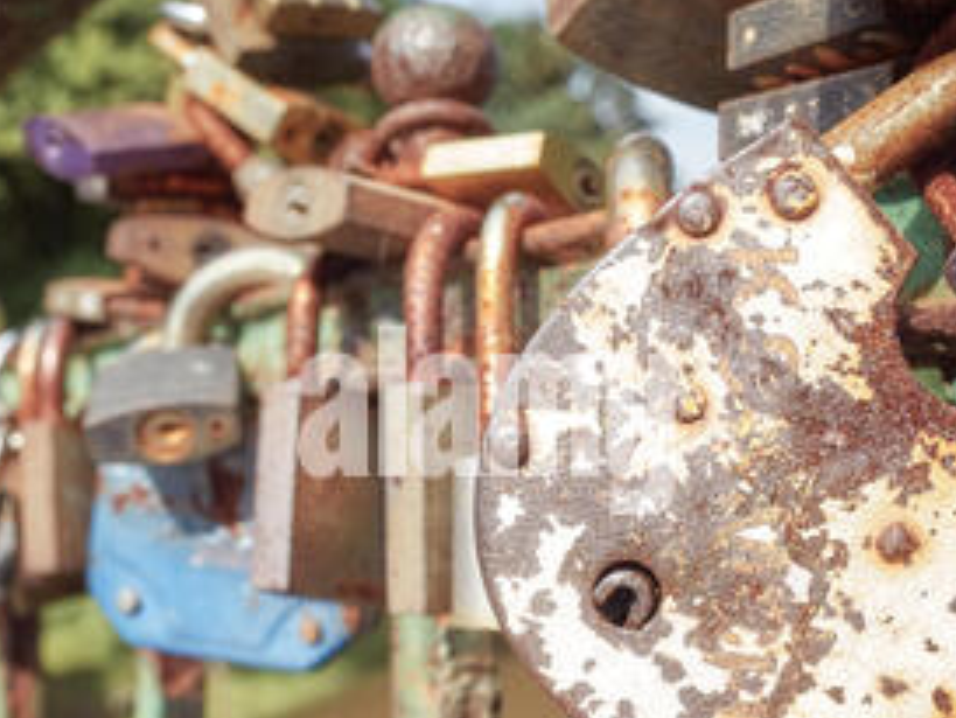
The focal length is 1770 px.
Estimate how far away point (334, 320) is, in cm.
42.6
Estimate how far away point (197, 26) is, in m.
0.491
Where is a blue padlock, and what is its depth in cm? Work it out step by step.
Pixel: (197, 572)
Endpoints: (96, 499), (320, 663)
Span in the image = √((320 - 96)² + (663 - 499)²) = 278 px
Actual span ≈ 7.1 cm
Depth = focal length · actual span / span in the image = 1770 · 7.1 / 278 = 45.2 cm
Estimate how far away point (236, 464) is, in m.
0.455
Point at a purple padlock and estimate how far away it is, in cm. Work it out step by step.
Pixel: (117, 141)
Endpoints: (29, 141), (204, 145)
Span in the image = √((204 - 29)² + (145 - 141)²) = 175 px
Actual span ≈ 4.7 cm
Depth = focal length · actual span / span in the image = 1770 · 4.7 / 175 = 47.5 cm
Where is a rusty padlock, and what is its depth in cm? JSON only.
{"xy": [786, 481], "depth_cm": 28.8}
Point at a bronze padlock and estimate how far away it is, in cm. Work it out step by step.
Pixel: (341, 211)
Endpoints: (246, 204), (449, 208)
Span in the image = √((449 - 246)² + (208 - 204)²) = 203 px
Actual span ≈ 4.3 cm
Depth = focal length · actual span / span in the image = 1770 · 4.3 / 203 = 37.5 cm
